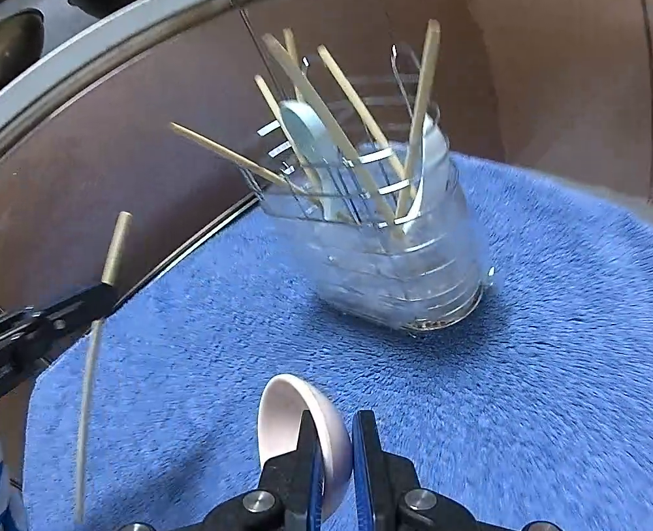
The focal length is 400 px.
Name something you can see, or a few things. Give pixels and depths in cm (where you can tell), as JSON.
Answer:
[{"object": "towel", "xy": [570, 388], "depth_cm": 19.1}, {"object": "pale pink ceramic spoon", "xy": [287, 415], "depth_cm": 12.2}, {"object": "wire-and-clear holder", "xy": [394, 264]}, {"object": "chopstick", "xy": [91, 362]}]

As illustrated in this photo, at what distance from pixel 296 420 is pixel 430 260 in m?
0.129

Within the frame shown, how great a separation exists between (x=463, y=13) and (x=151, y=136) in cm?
79.4

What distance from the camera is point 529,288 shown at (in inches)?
10.12

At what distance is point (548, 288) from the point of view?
250mm

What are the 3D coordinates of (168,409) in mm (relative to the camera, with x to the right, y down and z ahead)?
(-133, 116, 300)

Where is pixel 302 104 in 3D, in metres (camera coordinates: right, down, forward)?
(-0.015, -0.101, 0.237)

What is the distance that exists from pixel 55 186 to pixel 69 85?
146mm

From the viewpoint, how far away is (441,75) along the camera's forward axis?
840 mm

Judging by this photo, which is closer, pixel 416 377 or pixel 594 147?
pixel 416 377

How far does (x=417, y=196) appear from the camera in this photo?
0.654ft

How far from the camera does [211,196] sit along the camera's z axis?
623 mm

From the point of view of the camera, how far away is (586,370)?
0.194m

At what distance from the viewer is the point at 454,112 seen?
0.902 m

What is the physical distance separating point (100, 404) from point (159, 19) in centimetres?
51.8

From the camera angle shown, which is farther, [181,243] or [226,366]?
[181,243]

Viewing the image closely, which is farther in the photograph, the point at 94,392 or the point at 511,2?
the point at 511,2

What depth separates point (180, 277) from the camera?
1.512 ft
